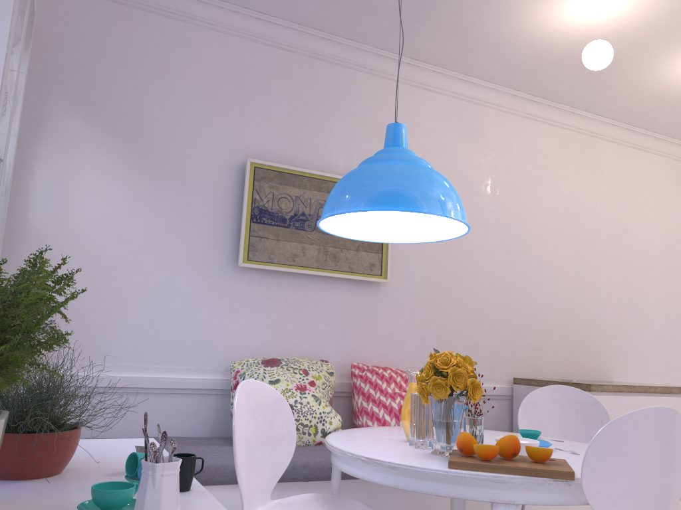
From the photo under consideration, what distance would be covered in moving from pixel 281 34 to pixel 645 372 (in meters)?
3.76

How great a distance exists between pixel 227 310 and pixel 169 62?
1.43 metres

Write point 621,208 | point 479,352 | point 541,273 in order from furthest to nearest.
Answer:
point 621,208
point 541,273
point 479,352

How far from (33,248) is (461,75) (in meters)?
2.94

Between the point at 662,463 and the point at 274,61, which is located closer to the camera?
the point at 662,463

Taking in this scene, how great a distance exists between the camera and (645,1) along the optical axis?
3.23 m

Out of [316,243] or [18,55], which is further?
[316,243]

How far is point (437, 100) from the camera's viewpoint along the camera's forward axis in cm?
412

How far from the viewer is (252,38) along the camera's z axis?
140 inches

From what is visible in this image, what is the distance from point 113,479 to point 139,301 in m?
1.78

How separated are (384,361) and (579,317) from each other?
173 centimetres

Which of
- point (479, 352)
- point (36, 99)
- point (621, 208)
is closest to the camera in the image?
point (36, 99)

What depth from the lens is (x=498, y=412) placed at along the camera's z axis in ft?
13.1

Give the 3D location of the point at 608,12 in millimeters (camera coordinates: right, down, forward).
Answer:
(1518, -1379, 3345)

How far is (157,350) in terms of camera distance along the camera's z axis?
10.2 feet

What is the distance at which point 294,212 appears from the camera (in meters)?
3.47

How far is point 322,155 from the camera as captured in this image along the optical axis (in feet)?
12.0

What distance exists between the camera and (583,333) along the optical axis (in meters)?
4.45

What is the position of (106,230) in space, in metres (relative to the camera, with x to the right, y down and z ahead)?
(-1.21, -0.13, 3.06)

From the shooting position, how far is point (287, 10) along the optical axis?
349cm

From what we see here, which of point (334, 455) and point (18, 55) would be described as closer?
point (334, 455)

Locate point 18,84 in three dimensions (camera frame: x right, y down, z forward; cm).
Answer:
(-140, -74, 256)

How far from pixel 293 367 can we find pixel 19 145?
69.9 inches
